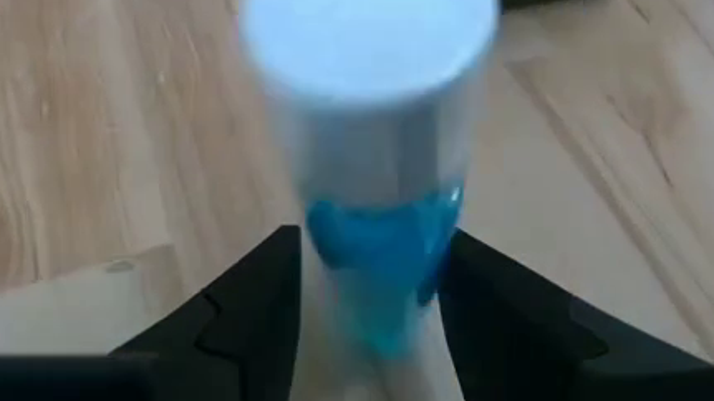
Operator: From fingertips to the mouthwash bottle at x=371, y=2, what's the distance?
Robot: 0.06 m
